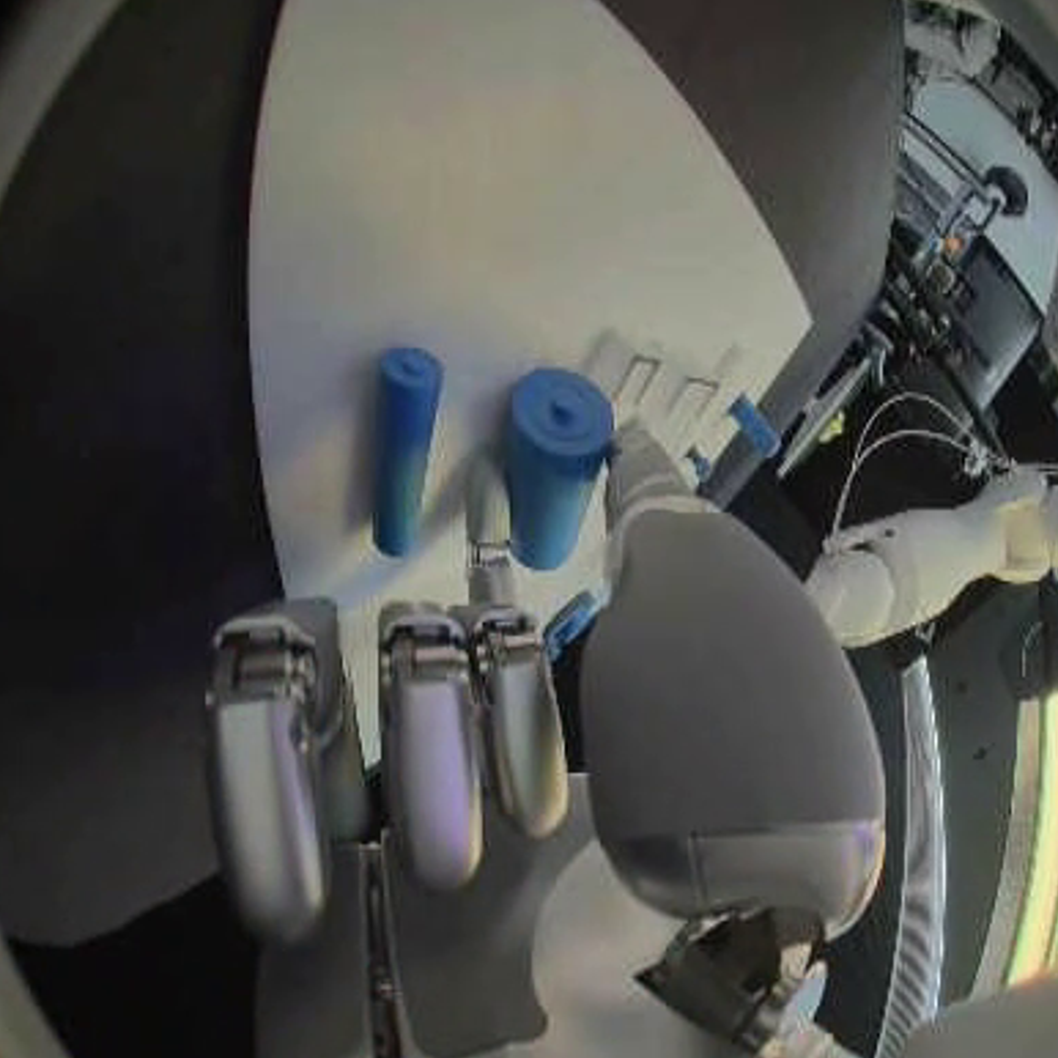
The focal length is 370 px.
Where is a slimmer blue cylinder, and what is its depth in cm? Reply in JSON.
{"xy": [404, 450], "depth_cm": 7.9}
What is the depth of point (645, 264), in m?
0.110
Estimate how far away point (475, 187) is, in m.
0.061
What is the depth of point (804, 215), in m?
0.144
